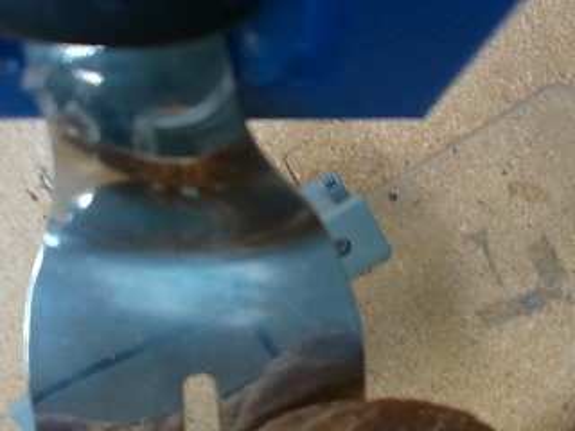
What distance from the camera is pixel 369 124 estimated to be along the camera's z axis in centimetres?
23.9

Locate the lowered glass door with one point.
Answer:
(495, 216)

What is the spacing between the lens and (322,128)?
0.791 feet
